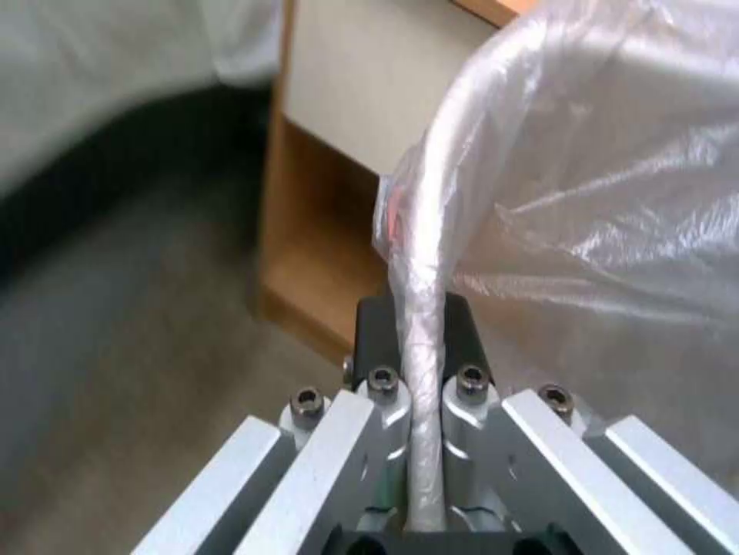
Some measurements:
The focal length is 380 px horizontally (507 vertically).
Checking the spot at pixel (463, 454) against the spot at pixel (65, 391), the farther from the camera turns out to be the spot at pixel (65, 391).
Checking the spot at pixel (415, 82) against the spot at pixel (282, 311), the farther from the camera turns out to be the spot at pixel (282, 311).
Checking the spot at pixel (229, 275) against the spot at pixel (102, 445), the farther from the camera turns out to be the spot at pixel (229, 275).
